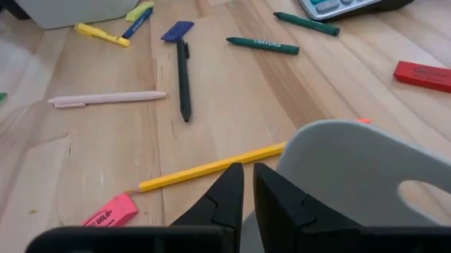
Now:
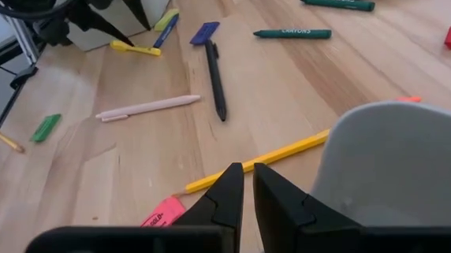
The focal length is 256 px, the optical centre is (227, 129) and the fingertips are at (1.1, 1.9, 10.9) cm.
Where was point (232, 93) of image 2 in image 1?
[198, 95]
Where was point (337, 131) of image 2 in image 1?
[294, 142]
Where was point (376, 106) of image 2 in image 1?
[331, 123]
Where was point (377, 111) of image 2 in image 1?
[332, 128]
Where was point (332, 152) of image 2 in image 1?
[287, 162]
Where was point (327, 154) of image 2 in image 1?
[283, 163]
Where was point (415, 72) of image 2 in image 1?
[367, 96]
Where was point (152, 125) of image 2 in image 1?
[111, 118]
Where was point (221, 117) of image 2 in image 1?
[184, 118]
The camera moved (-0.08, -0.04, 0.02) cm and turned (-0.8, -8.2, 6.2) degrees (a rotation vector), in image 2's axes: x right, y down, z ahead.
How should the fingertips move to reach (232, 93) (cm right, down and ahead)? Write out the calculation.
In image 1: (198, 95)
Lens distortion: small
With the camera's turn undone = (198, 95) rotated by (0.8, 8.2, -6.2) degrees = (231, 93)
Disparity in x = 231 - 232 = -1 px, too small to triangulate
Depth ≈ 25.5 cm
Right of the camera = (x - centre x) · depth / focal length = (232 - 227) · 25.5 / 256 = 0.5 cm
Down from the camera = (y - centre y) · depth / focal length = (93 - 129) · 25.5 / 256 = -3.6 cm
Offset = (right, down, depth) - fingertips = (0.5, -3.6, 25.5) - (1.1, 1.9, 10.9) = (-0.6, -5.5, 14.6) cm
Between the fingers? no
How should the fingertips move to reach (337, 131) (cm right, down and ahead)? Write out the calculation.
In image 1: (294, 142)
Lens distortion: small
With the camera's turn undone = (294, 142) rotated by (0.8, 8.2, -6.2) degrees = (336, 129)
Disparity in y = 129 - 131 = -2 px, too small to triangulate
Depth ≈ 9.8 cm
Right of the camera = (x - centre x) · depth / focal length = (337 - 227) · 9.8 / 256 = 4.2 cm
Down from the camera = (y - centre y) · depth / focal length = (131 - 129) · 9.8 / 256 = 0.1 cm
Offset = (right, down, depth) - fingertips = (4.2, 0.1, 9.8) - (1.1, 1.9, 10.9) = (3.1, -1.8, -1.1) cm
Between the fingers? no
